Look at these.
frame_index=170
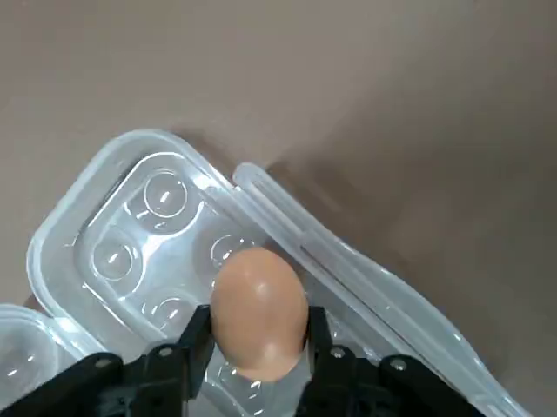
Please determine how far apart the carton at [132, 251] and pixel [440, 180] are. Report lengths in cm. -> ~16.4 cm
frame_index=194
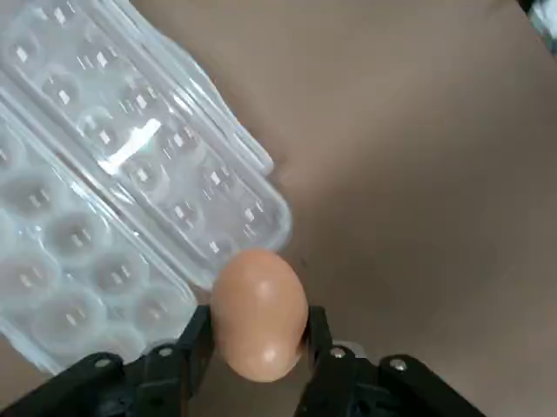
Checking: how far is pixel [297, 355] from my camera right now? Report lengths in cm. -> ~14.4 cm
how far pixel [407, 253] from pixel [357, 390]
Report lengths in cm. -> ~25.6 cm
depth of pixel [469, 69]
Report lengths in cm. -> ~30.7 cm
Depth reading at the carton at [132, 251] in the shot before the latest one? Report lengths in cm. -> ~18.3 cm
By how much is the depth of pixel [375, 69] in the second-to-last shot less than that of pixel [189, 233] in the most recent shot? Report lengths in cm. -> 14.5 cm
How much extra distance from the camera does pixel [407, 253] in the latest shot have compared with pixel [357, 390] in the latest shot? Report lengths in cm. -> ~23.5 cm
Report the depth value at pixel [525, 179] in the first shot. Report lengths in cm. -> ~16.1 cm
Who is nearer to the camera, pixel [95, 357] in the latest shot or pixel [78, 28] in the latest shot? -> pixel [95, 357] in the latest shot
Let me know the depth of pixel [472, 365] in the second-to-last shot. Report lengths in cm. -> ~14.3 cm
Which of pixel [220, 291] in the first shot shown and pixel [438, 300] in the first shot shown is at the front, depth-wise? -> pixel [220, 291] in the first shot shown
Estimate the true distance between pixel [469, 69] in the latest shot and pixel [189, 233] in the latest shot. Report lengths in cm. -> ~29.7 cm
